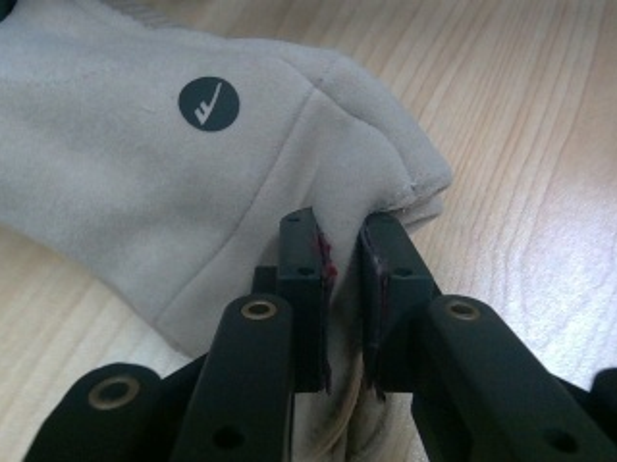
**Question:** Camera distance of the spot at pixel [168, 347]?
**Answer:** 108 mm

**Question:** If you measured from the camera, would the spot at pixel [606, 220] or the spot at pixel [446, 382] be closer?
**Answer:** the spot at pixel [446, 382]

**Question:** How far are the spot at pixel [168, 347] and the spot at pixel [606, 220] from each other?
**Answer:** 130 mm

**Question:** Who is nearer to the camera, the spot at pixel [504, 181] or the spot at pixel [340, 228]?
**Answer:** the spot at pixel [340, 228]

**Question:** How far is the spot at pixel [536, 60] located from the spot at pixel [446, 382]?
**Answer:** 134 mm

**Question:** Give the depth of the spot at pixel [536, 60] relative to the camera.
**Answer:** 149 mm

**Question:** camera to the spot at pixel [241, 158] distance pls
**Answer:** 107 mm

